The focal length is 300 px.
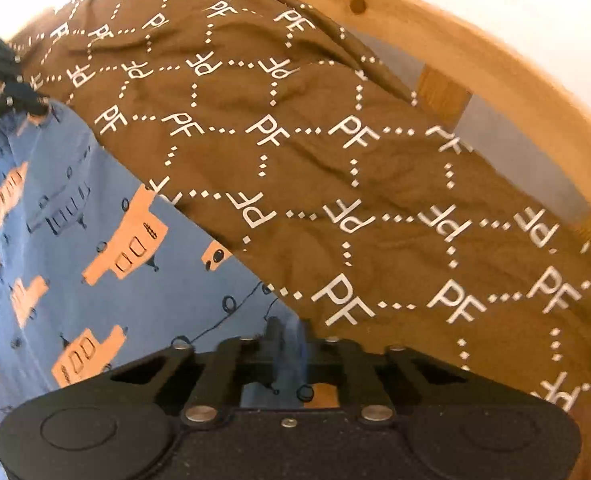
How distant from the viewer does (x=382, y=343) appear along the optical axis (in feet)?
0.51

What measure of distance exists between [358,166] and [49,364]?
290mm

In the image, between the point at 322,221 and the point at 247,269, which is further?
the point at 322,221

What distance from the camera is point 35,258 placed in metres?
0.18

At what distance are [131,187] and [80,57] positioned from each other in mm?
205

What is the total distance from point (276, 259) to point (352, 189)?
0.08 meters

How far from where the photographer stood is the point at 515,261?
0.17 m

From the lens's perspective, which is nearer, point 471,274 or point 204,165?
point 471,274

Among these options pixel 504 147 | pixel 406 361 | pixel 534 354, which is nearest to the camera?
pixel 406 361

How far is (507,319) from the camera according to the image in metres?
0.15

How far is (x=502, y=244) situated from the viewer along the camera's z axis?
0.18 metres

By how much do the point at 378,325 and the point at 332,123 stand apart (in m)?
0.16

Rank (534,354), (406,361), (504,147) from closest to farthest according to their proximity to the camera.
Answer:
1. (406,361)
2. (534,354)
3. (504,147)

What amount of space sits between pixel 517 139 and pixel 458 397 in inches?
9.03

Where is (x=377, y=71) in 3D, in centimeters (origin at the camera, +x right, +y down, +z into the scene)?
(7.6, -15.7, 23.9)

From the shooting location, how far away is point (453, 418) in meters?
0.05

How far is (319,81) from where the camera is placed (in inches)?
9.45

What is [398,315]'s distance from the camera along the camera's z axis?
0.553 ft

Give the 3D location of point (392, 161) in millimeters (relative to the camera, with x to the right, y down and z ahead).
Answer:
(75, -62, 220)

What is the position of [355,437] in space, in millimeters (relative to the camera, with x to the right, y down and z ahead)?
(12, 37, 47)

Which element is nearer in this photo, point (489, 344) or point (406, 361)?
point (406, 361)

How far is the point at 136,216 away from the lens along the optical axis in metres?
0.20

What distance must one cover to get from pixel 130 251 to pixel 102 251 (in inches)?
1.13
